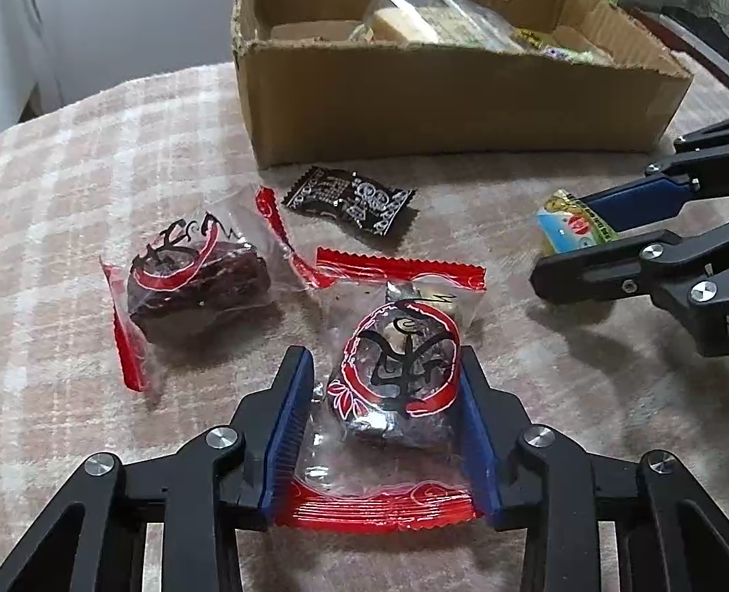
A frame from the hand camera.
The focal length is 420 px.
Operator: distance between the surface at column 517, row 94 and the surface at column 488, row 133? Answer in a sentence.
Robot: The estimated distance from the surface at column 488, row 133 to the surface at column 517, row 94 is 26 mm.
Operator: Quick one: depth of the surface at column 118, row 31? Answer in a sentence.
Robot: The estimated depth of the surface at column 118, row 31 from the camera is 472 mm.
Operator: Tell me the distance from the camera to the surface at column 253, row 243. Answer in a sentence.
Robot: Seen from the camera, the surface at column 253, row 243 lies at a depth of 127 mm.
